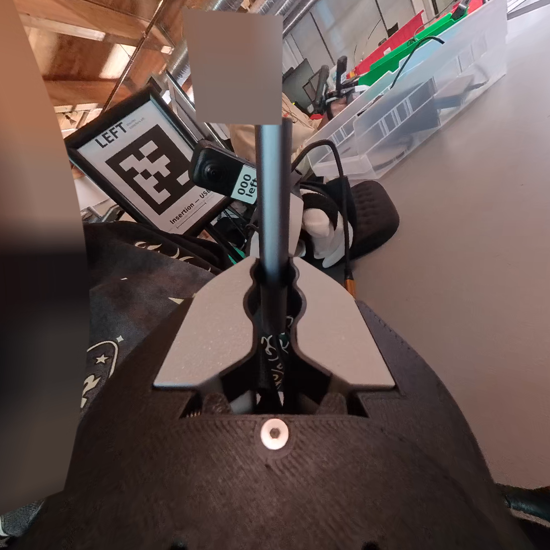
depth from camera for the spot at column 83, row 46
[A] 332 cm
[B] 631 cm
A

Is it the case that the spot at column 346, row 153 lies farther from the camera than the spot at column 418, row 113?
[A] No
[B] Yes
B

Estimate how far from the lens the spot at column 130, row 188 is.
[A] 105 cm
[B] 54 cm
[C] 28 cm
[D] 14 cm
B

the spot at column 396, row 39 vs the spot at column 229, row 349, which is further away
[A] the spot at column 396, row 39
[B] the spot at column 229, row 349
A

In this picture, how far from the camera is the spot at column 228, row 234?
[A] 53 cm
[B] 244 cm
[C] 524 cm
[D] 114 cm
D

So how far is the spot at column 346, row 153 from the spot at column 229, row 349?
[A] 36 cm
[B] 13 cm
[C] 59 cm
[D] 22 cm
C

